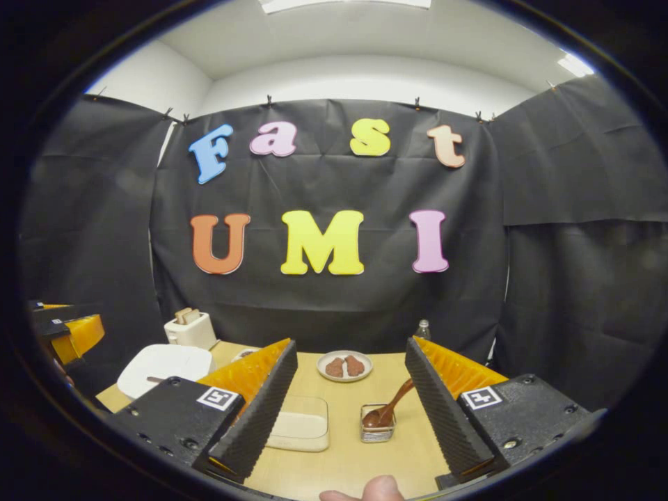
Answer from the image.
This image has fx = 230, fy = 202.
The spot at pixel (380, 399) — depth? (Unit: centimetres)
51.1
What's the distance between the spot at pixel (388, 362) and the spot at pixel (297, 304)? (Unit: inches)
18.8
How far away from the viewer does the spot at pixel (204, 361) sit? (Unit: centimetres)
43.8
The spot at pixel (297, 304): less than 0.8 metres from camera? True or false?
False
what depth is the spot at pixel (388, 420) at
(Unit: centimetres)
34.2
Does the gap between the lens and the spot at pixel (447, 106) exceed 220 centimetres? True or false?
False
